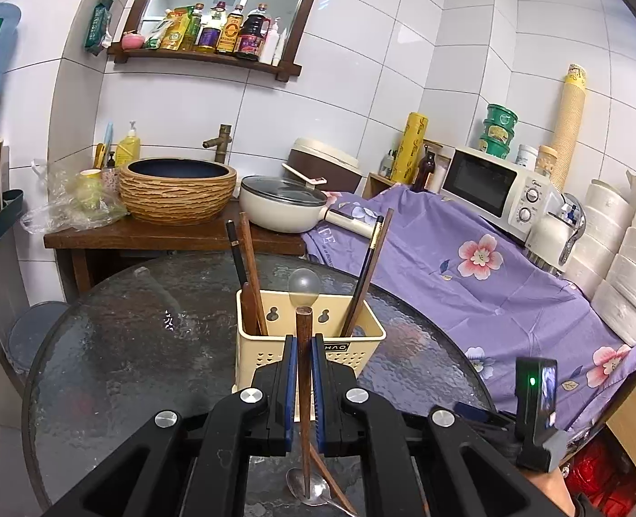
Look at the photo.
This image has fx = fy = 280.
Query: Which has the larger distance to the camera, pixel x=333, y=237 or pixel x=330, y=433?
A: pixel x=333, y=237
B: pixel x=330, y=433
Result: A
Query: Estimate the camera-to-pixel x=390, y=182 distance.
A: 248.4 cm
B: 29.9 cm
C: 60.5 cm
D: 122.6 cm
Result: D
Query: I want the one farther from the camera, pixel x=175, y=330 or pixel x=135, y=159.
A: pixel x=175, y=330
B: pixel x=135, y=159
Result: B
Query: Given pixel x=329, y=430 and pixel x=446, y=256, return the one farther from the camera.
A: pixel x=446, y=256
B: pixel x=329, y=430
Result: A
